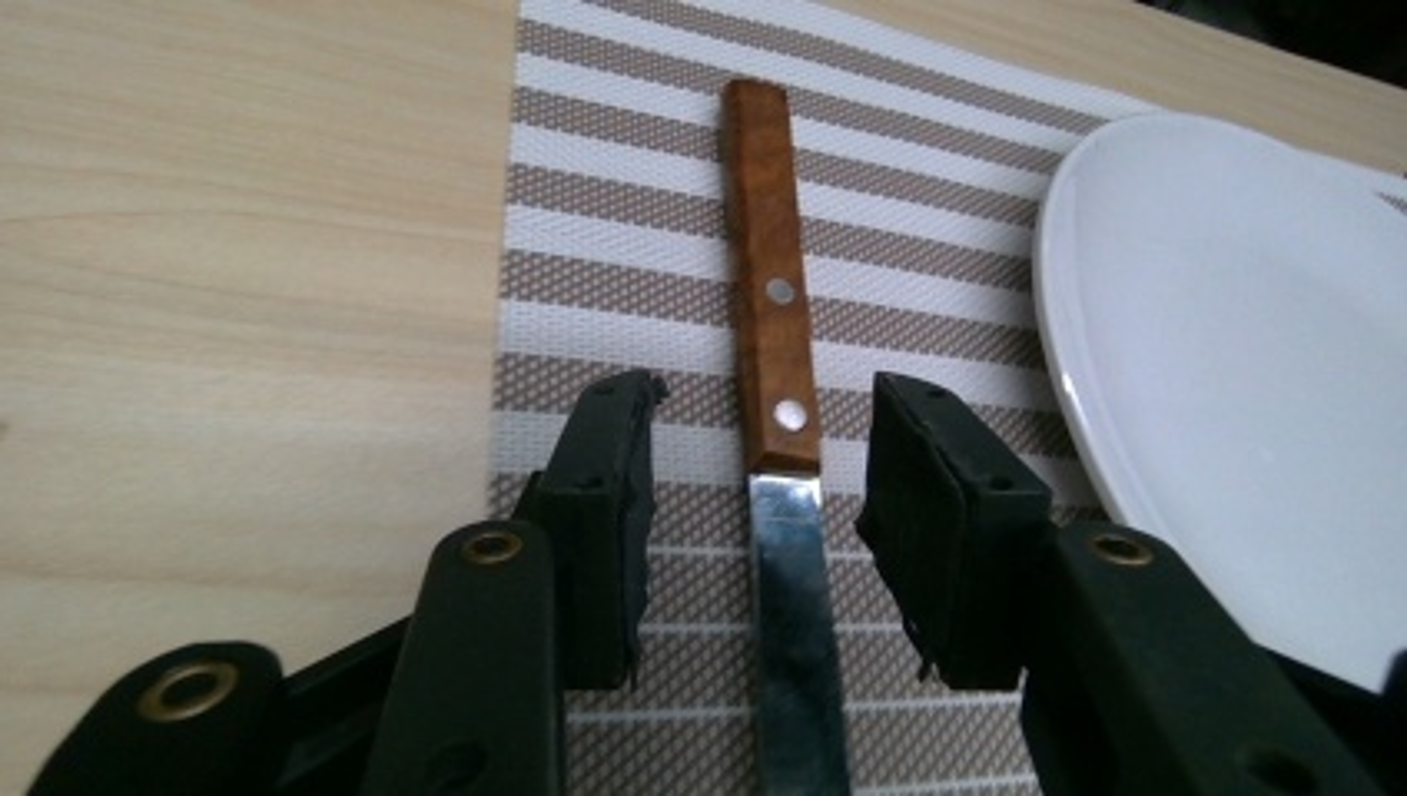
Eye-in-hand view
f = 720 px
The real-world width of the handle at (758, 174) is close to 13 mm.
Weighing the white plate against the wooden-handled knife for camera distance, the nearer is the wooden-handled knife.
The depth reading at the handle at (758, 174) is 157 mm.
